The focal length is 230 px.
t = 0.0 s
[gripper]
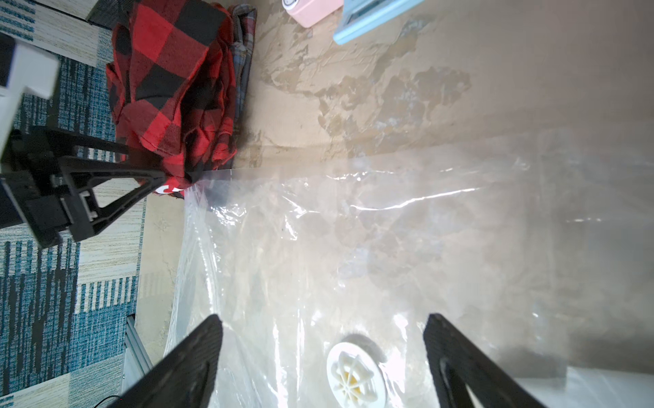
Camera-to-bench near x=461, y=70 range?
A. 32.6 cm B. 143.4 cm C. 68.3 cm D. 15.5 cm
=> D. 15.5 cm
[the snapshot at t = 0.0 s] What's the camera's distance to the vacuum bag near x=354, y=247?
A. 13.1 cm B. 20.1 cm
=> B. 20.1 cm
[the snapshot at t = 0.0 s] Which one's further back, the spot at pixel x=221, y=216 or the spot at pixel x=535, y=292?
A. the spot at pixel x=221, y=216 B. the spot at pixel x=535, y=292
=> A. the spot at pixel x=221, y=216
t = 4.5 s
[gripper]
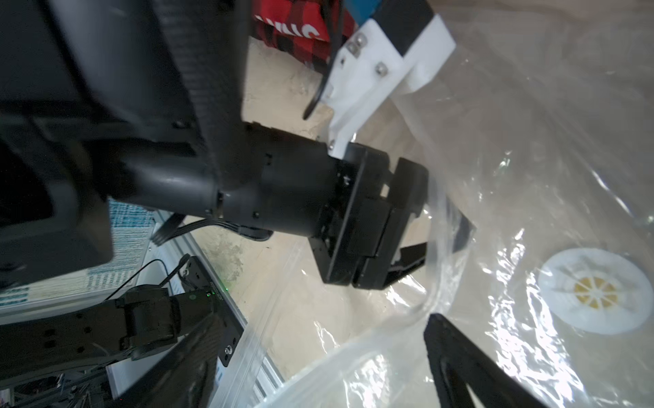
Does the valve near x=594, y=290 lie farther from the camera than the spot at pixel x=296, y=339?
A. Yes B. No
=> B. No
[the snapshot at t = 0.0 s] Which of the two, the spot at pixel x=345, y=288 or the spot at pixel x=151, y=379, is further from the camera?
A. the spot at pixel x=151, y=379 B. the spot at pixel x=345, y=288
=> B. the spot at pixel x=345, y=288
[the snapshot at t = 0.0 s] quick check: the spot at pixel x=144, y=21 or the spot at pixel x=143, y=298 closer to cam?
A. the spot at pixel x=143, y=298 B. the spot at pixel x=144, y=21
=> B. the spot at pixel x=144, y=21
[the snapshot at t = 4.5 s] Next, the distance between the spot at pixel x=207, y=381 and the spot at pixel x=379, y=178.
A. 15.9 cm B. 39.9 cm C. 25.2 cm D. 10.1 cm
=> D. 10.1 cm
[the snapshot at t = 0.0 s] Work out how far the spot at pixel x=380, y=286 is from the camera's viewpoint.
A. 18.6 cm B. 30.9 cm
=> A. 18.6 cm
